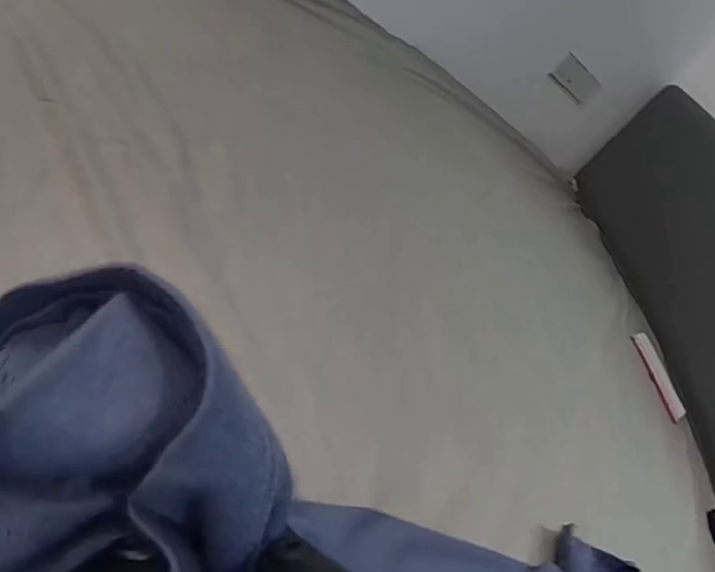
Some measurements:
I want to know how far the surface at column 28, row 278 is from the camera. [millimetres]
About 231 mm
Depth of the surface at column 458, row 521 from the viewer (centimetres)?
About 35.3 cm
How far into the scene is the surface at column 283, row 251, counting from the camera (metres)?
About 0.395 m
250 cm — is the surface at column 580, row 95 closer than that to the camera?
Yes
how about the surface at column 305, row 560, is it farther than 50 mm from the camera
Yes
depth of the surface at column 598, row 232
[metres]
About 1.477 m
